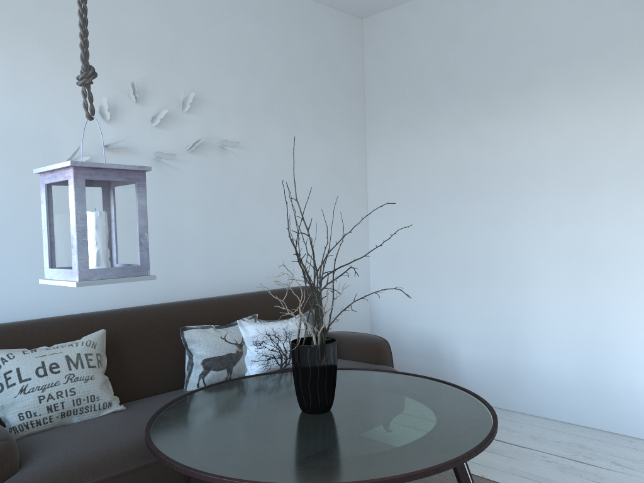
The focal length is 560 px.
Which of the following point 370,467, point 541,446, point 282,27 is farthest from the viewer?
point 282,27

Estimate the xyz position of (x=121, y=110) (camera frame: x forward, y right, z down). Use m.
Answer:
(2.92, -1.05, -0.74)

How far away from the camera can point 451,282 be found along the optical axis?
3844 mm

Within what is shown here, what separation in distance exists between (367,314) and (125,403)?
218 cm

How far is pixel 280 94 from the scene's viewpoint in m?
3.70

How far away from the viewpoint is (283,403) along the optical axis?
225 cm

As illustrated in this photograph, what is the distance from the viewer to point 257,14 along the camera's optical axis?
356cm

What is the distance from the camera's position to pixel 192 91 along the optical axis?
3.23 m

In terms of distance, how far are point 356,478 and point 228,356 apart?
1.36m

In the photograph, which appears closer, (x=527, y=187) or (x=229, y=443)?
(x=229, y=443)

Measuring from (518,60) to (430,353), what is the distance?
2.04m

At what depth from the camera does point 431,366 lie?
400 centimetres

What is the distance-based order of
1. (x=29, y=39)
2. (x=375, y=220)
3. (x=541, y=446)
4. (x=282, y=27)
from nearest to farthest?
(x=29, y=39) < (x=541, y=446) < (x=282, y=27) < (x=375, y=220)

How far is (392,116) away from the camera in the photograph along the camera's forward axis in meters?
4.13

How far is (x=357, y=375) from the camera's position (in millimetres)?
2655

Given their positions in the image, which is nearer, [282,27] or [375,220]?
[282,27]

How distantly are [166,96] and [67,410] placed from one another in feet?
5.73

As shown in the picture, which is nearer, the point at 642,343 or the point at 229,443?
the point at 229,443

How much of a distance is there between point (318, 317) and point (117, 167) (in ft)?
3.06

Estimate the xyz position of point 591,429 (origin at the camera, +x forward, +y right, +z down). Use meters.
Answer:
(3.21, 1.55, 1.02)

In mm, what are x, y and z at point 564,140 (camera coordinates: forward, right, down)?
(3263, 1419, -651)

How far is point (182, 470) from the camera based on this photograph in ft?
5.42

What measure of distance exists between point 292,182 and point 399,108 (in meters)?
1.01
